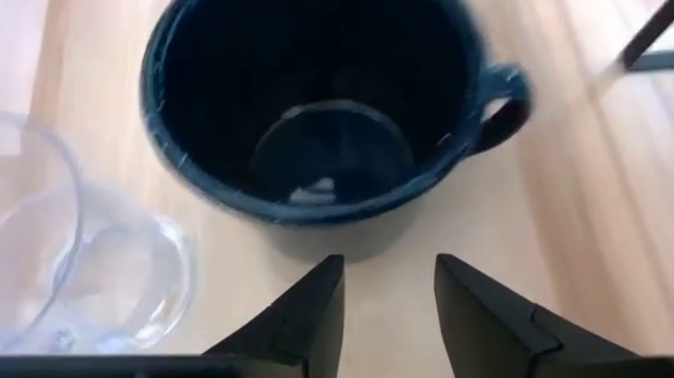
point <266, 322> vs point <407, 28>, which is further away Point <407, 28>.
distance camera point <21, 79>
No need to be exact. 233 mm.
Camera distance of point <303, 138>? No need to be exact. 194 mm.
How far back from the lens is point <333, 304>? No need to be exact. 78 mm.
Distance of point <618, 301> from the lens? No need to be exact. 175 mm.
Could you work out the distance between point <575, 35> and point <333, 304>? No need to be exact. 234 mm.
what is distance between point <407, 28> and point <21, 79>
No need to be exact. 216 mm.
